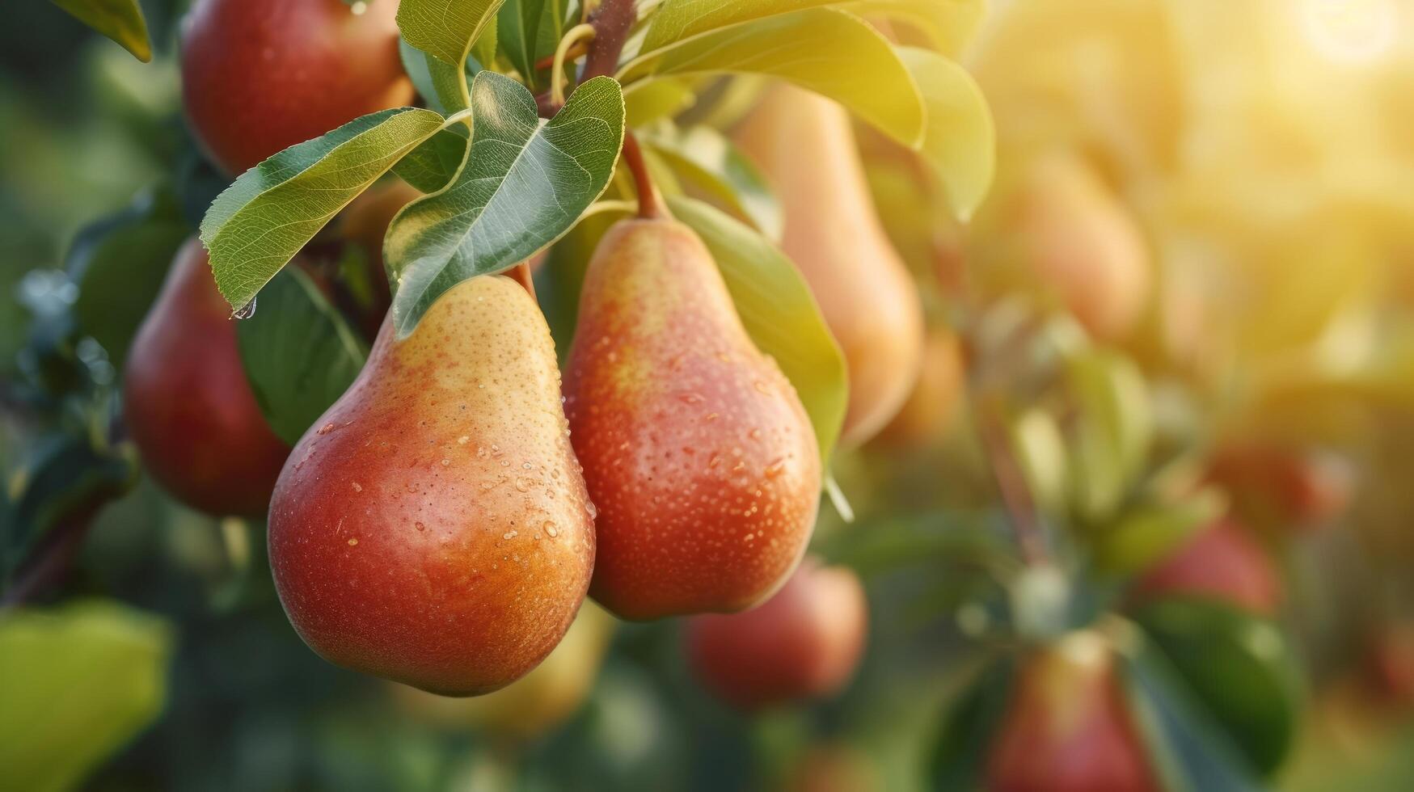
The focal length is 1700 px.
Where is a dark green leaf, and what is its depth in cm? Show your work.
Position in the image: (504, 188)
Endpoints: (394, 299), (617, 84)
Size in pixels = sqrt((617 - 394)^2 + (299 - 84)^2) = 310 px
True size: about 6.5 cm
Distance = focal length * true size / size in pixels = 1700 * 6.5 / 310 = 35.6 cm
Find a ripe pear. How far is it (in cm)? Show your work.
Position in the image: (440, 503)
Endpoints: (398, 680), (494, 276)
Size in pixels = sqrt((494 - 398)^2 + (680 - 276)^2) = 415 px
True size: about 9.0 cm
Distance = focal length * true size / size in pixels = 1700 * 9.0 / 415 = 36.9 cm
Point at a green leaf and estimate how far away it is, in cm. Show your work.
Position in the image: (804, 62)
Endpoints: (625, 65), (917, 88)
Size in pixels = sqrt((917 - 625)^2 + (88 - 65)^2) = 293 px
True size: about 7.3 cm
Distance = focal length * true size / size in pixels = 1700 * 7.3 / 293 = 42.4 cm
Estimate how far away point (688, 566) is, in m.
0.40
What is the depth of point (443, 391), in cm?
38.0
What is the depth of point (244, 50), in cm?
44.3
